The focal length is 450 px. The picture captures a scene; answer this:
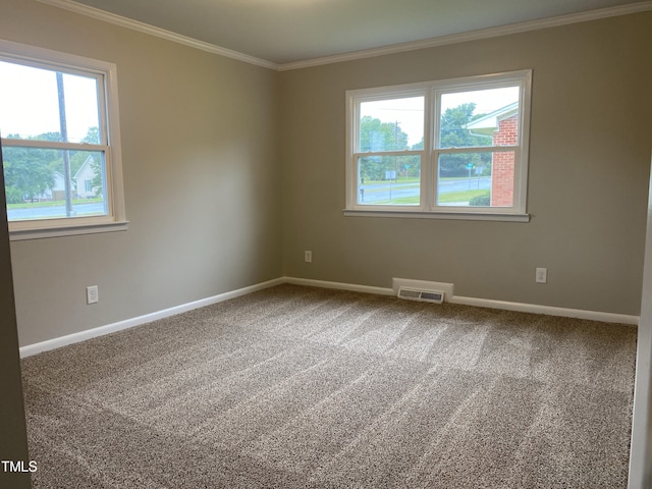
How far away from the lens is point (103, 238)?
3584 mm

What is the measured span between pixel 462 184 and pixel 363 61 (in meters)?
1.65

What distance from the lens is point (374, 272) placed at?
4906mm

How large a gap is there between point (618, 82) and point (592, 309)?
1.86m

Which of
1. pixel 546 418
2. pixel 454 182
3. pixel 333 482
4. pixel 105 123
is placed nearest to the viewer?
pixel 333 482

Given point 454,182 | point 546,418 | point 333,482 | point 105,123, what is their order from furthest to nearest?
point 454,182 > point 105,123 > point 546,418 > point 333,482

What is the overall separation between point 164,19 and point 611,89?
3.62 meters

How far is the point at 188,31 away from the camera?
3.90m

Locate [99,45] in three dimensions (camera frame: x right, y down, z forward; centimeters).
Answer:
(-173, -152, 345)

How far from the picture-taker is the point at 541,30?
3.81m

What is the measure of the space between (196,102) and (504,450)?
375 centimetres

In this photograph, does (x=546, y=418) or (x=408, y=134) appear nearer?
(x=546, y=418)

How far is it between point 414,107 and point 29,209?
136 inches

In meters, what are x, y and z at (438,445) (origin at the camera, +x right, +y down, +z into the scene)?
(0.52, 0.92, 2.07)

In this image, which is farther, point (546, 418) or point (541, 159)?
point (541, 159)

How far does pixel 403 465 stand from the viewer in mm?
1931

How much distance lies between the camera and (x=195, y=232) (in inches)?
171

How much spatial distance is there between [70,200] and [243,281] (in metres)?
2.00

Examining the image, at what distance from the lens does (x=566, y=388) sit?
2.63 m

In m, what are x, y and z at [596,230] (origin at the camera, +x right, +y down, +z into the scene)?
(2.25, -0.11, 3.77)

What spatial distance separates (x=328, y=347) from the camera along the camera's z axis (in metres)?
3.32

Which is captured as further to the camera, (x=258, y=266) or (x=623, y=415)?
(x=258, y=266)

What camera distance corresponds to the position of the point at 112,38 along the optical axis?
3.53 meters
